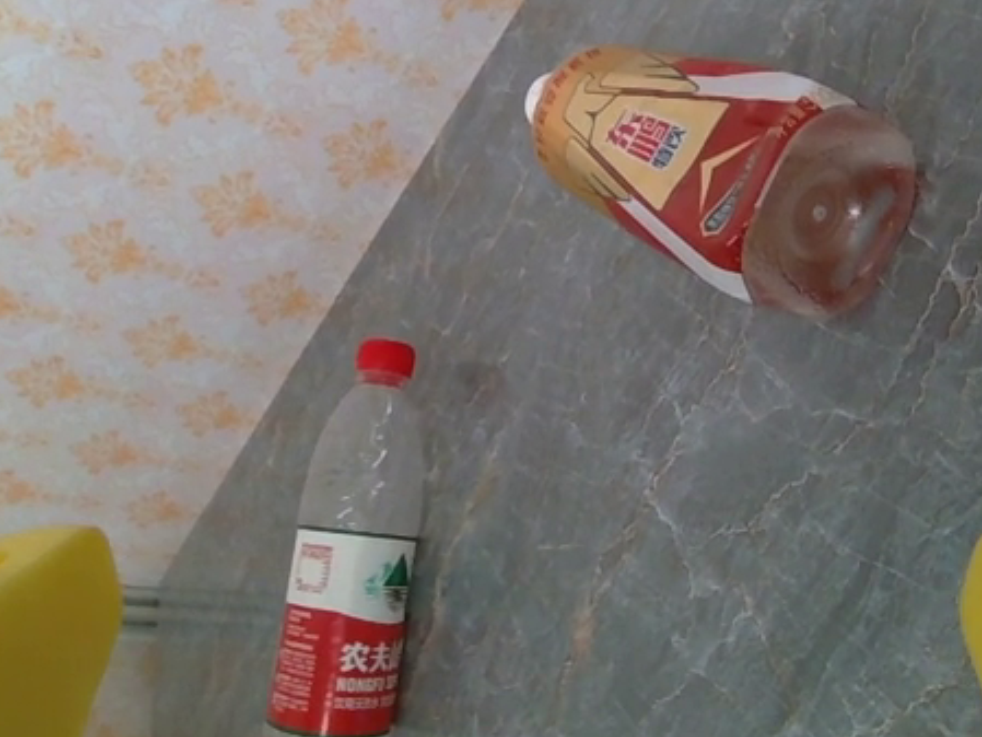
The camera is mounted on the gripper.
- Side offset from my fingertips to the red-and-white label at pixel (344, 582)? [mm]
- left: 93 mm
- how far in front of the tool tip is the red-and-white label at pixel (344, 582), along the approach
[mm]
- around 226 mm
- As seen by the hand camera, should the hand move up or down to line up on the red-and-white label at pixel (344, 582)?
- down
